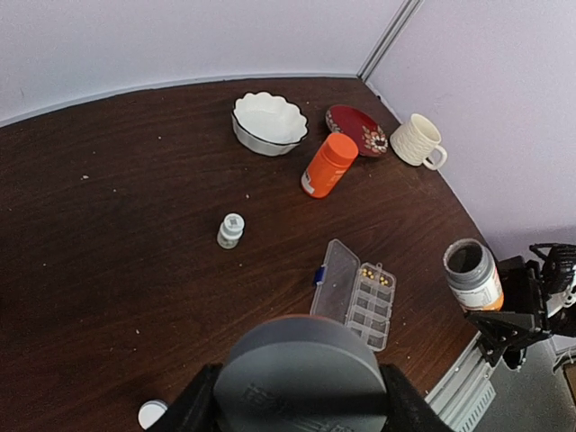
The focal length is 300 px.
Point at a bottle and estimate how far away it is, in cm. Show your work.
Pixel: (337, 153)
Endpoints: (315, 156), (342, 175)
Size in the image = sqrt((342 - 315)^2 + (175 - 156)^2) = 33 px
Real size ≈ 5.0 cm
Depth = focal length * real size / size in the image = 300 * 5.0 / 33 = 45.5 cm
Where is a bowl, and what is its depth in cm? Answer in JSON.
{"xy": [271, 126], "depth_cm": 53.9}
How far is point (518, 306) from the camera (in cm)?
27.3
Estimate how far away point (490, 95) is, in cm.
58.9
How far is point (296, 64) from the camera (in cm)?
68.6
